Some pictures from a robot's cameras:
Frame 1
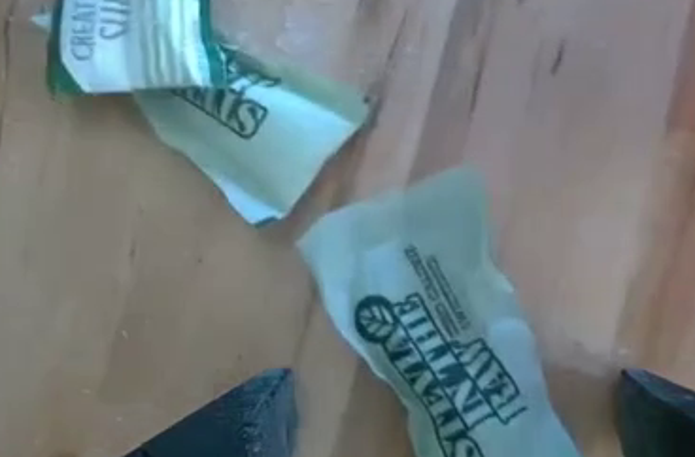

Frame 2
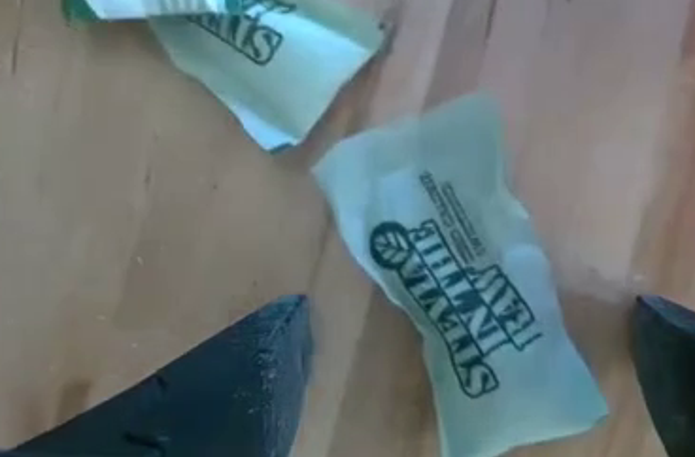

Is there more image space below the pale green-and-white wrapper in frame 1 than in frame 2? no
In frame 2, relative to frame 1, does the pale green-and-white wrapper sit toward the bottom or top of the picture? top
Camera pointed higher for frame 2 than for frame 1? no
